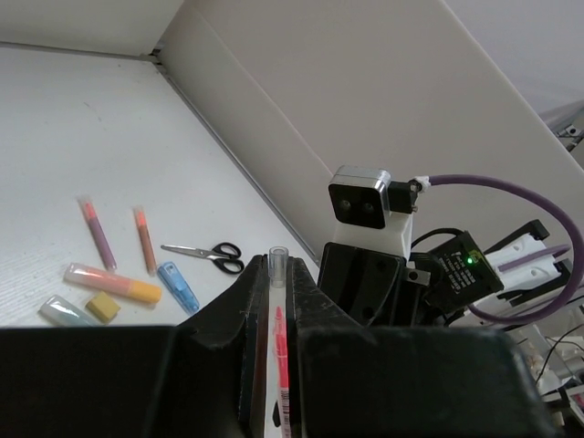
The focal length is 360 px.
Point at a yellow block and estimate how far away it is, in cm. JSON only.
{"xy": [102, 306], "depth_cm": 42.7}
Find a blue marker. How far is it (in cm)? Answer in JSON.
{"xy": [169, 274], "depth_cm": 52.0}
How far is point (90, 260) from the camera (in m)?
0.46
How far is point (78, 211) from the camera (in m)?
0.49
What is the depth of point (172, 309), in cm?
50.7
